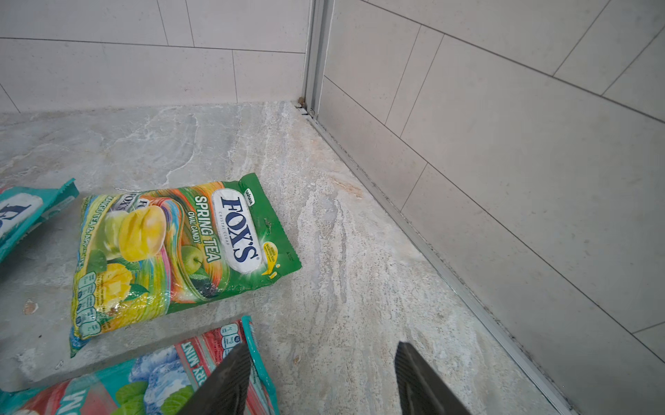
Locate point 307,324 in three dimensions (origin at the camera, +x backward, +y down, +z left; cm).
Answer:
(-19.9, 8.1, 1.1)

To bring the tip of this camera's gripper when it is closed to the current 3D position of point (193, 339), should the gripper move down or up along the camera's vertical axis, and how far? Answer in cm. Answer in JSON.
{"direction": "down", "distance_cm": 2.5}

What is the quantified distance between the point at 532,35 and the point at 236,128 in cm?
36.2

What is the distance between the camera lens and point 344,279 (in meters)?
0.233

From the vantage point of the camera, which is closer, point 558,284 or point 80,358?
point 80,358

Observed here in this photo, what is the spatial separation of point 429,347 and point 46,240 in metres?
0.356

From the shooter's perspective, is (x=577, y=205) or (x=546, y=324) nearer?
(x=577, y=205)

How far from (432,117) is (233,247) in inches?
11.03

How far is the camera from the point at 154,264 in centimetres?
17.9

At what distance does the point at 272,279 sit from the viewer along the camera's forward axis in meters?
0.204

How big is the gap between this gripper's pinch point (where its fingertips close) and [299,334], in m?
0.106

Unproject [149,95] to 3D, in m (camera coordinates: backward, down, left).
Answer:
(-0.391, -0.203, 0.287)

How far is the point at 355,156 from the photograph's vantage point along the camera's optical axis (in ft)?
1.481

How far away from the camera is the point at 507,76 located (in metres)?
0.223

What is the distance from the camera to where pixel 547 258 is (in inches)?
8.94

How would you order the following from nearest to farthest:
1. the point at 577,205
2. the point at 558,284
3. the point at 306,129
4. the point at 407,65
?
the point at 577,205, the point at 558,284, the point at 407,65, the point at 306,129

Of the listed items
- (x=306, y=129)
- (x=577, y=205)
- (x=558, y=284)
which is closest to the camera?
(x=577, y=205)

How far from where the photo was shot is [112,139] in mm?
311

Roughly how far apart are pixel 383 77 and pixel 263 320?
0.351 metres

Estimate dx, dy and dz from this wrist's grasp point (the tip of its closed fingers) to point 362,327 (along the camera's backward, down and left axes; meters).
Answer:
(-0.110, 0.035, -0.038)

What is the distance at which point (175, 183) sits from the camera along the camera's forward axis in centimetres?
27.9

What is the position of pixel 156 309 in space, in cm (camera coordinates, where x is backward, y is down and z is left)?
(-17.1, 5.8, 11.9)

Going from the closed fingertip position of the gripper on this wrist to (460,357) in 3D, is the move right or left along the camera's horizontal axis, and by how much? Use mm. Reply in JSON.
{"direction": "right", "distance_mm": 124}

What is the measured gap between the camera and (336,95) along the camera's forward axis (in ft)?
1.512

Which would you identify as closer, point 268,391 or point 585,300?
point 268,391

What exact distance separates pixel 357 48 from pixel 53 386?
0.489 meters

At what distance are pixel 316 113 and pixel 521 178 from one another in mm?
412
